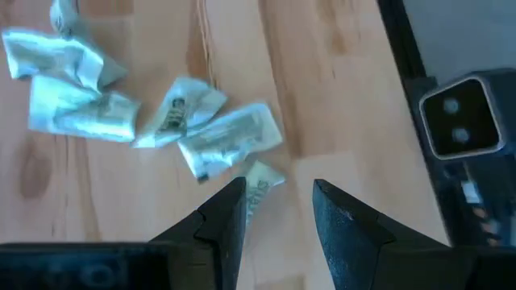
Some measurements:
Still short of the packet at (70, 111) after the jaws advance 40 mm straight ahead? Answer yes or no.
Yes
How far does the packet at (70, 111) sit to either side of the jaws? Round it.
Left: 13 cm
